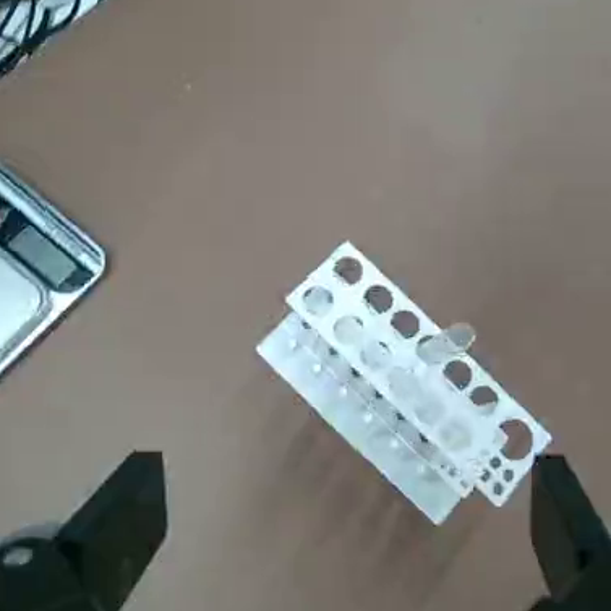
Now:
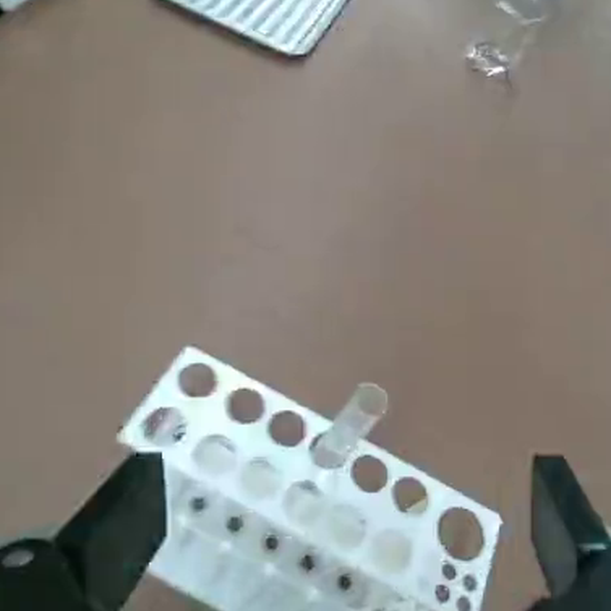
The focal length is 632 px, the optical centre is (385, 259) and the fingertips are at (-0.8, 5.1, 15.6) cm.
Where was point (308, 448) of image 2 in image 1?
[417, 343]
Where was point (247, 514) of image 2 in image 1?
[362, 375]
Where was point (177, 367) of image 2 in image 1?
[335, 256]
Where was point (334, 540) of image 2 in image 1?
[417, 413]
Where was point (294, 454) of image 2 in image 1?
[405, 345]
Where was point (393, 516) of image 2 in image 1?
[465, 410]
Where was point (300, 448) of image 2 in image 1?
[411, 341]
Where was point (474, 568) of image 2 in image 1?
[515, 466]
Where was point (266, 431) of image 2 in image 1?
[389, 322]
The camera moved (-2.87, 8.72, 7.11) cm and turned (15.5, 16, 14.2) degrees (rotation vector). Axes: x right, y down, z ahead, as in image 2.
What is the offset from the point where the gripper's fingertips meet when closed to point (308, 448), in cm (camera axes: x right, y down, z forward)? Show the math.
Same point in image 1: (417, 343)
Lens distortion: small
With the camera's turn undone = (417, 343) rotated by (-15.5, -16, -14.2) degrees = (279, 543)
Shift in y = 543 − 448 = 95 px
Pixels from centre = 543 − 259 = 284 px
Depth = (focal length × move down − pixels from centre × move ahead) / shift = (632 × 8.72 − 284 × 7.11) / 95 = (5511.04 − 2019.24) / 95 = 3491.8 / 95 = 36.8 cm
Right of the camera = (x − centre x) × depth / focal length = (308 − 385) × 36.8 / 632 = -4.5 cm
Down from the camera = (y − centre y) × depth / focal length = (448 − 259) × 36.8 / 632 = 11.0 cm
Offset = (right, down, depth) − fingertips = (-4.5, 11.0, 36.8) − (-0.8, 5.1, 15.6) = (-3.7, 5.9, 21.2) cm
If I closed now, would that point be between the fingertips? no
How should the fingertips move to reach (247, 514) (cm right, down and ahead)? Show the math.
Same point in image 1: (362, 375)
Lens distortion: small
With the camera's turn undone = (362, 375) rotated by (-15.5, -16, -14.2) degrees = (226, 602)
Shift in y = 602 − 514 = 88 px
Pixels from centre = 602 − 259 = 343 px
Depth = (focal length × move down − pixels from centre × move ahead) / shift = (632 × 8.72 − 343 × 7.11) / 88 = (5511.04 − 2438.73) / 88 = 3072.31 / 88 = 34.9 cm
Right of the camera = (x − centre x) × depth / focal length = (247 − 385) × 34.9 / 632 = -7.6 cm
Down from the camera = (y − centre y) × depth / focal length = (514 − 259) × 34.9 / 632 = 14.1 cm
Offset = (right, down, depth) − fingertips = (-7.6, 14.1, 34.9) − (-0.8, 5.1, 15.6) = (-6.8, 9.0, 19.3) cm
If I closed now, would that point be between the fingertips? no
